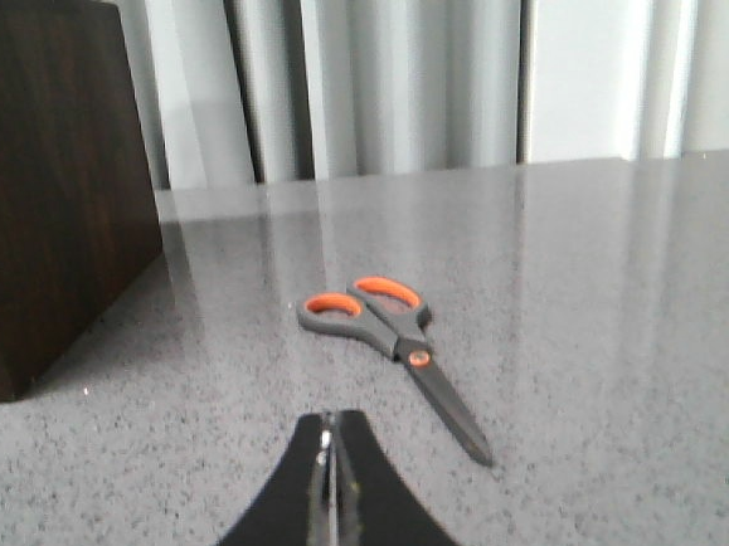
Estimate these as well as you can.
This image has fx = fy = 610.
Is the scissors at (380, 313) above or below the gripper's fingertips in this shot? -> above
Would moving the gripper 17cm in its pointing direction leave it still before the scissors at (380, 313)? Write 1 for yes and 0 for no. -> 1
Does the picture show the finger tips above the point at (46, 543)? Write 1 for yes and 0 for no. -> 1
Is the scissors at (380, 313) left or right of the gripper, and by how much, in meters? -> right: 0.03
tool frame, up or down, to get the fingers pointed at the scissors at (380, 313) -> down
